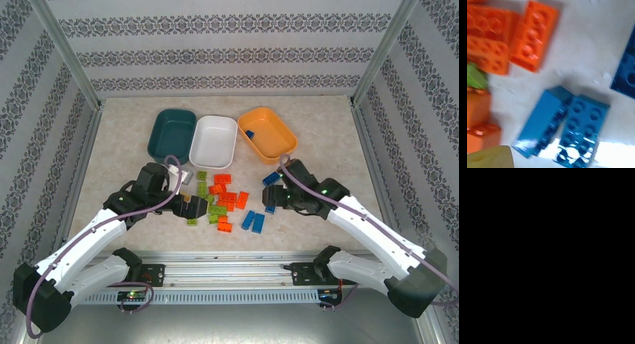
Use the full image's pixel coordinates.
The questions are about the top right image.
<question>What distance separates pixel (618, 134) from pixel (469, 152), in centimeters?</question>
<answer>Roughly 14.3 cm</answer>
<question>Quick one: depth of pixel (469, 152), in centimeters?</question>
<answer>Roughly 26.0 cm</answer>
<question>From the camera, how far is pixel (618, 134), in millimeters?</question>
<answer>Roughly 226 mm</answer>
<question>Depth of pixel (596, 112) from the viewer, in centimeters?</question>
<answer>Roughly 21.1 cm</answer>
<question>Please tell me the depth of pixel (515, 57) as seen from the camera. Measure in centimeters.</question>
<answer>Roughly 25.4 cm</answer>
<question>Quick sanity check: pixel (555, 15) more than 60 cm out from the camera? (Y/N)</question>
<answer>N</answer>
